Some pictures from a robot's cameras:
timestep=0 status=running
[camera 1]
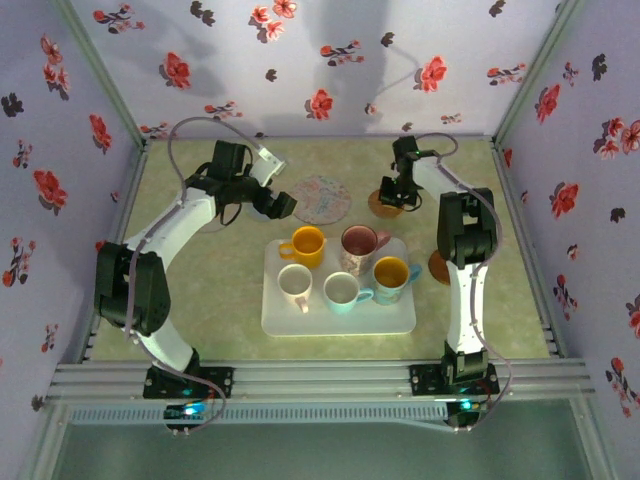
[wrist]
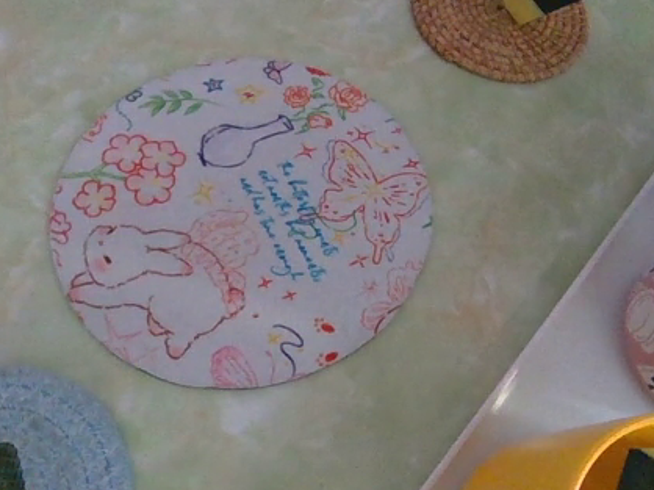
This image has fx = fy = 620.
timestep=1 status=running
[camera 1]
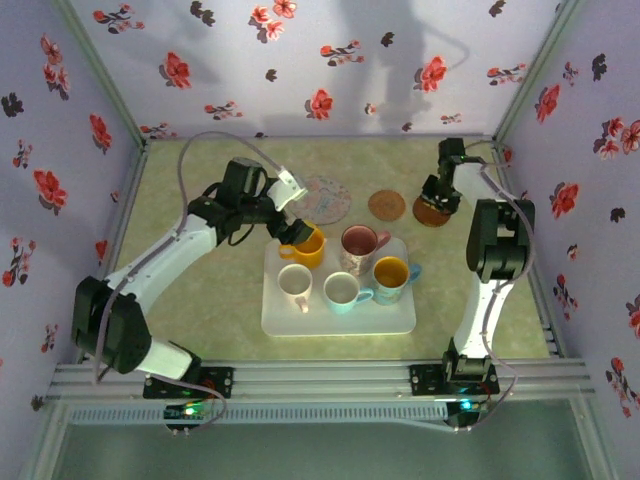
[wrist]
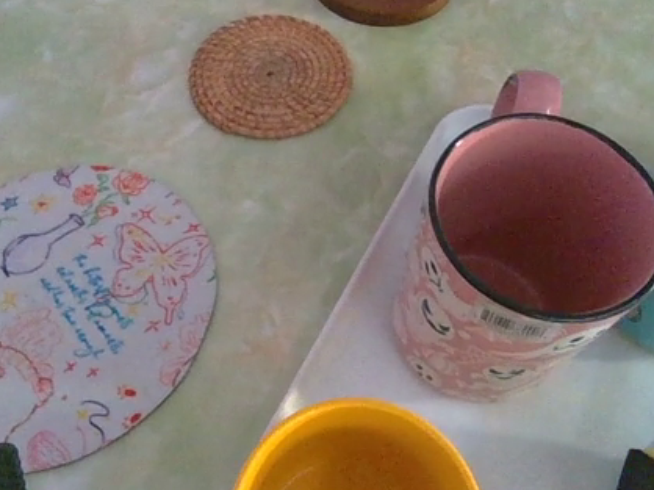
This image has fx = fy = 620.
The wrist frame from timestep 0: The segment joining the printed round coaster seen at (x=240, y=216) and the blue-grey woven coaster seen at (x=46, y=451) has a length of 13.0 centimeters.
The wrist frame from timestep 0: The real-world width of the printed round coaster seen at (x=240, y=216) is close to 18.1 centimeters.
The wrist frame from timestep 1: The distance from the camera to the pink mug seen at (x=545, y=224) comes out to 28.1 centimeters.
